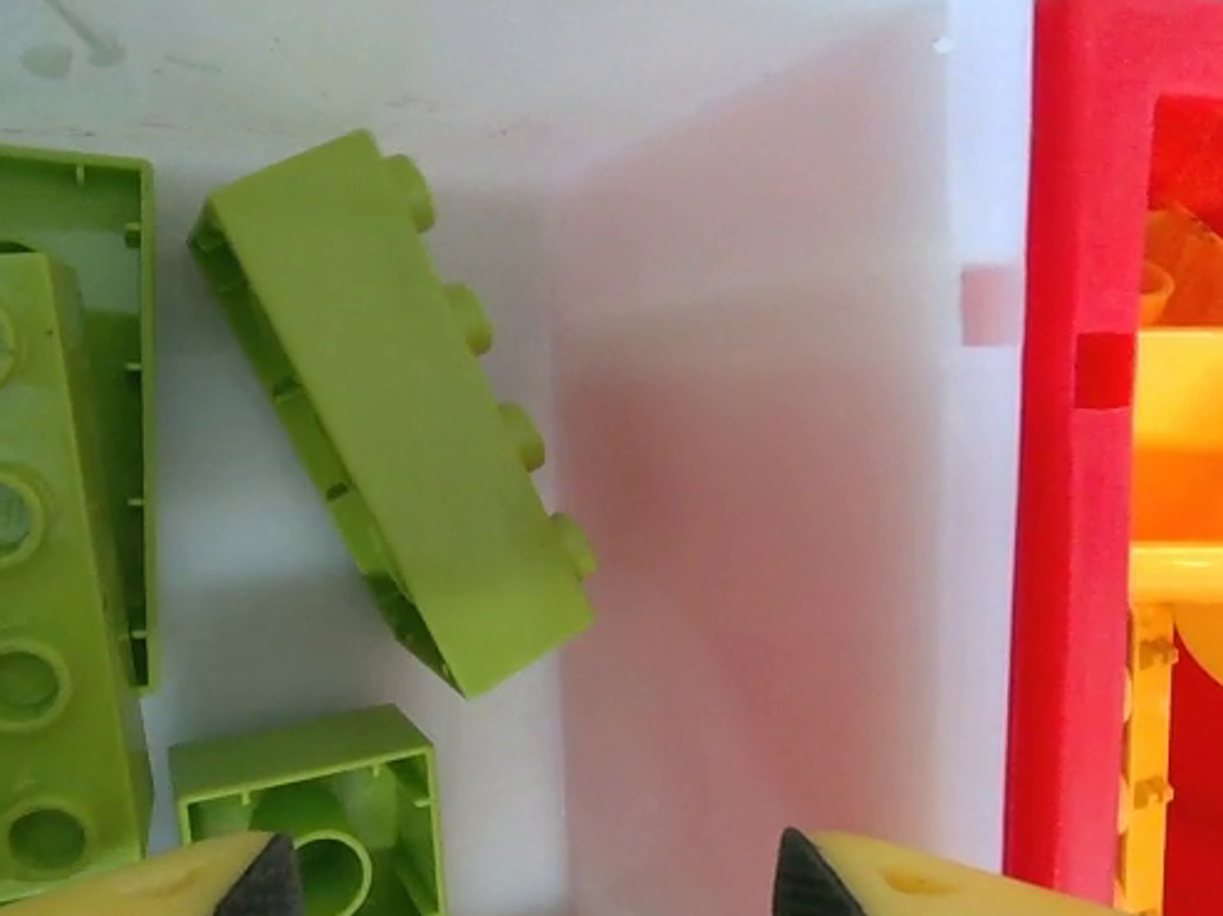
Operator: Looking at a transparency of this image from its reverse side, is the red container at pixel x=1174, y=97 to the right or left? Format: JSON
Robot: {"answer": "left"}
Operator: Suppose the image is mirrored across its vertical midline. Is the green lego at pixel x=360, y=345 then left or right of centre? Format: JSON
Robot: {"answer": "right"}
